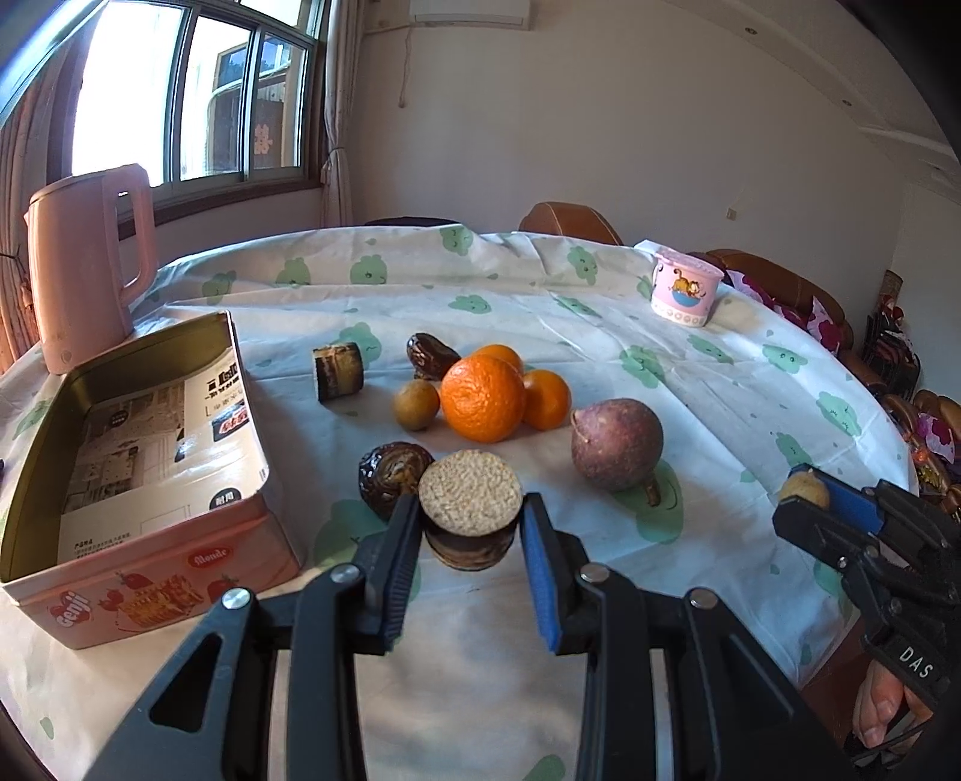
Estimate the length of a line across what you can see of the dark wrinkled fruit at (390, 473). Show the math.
Actual span ~ 3.4 cm
Opposite edges: (364, 500), (418, 445)
Span in pixels = sqrt((418 - 364)**2 + (500 - 445)**2) = 77 px
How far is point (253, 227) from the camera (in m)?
1.381
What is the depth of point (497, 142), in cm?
194.8
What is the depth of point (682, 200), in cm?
200.0
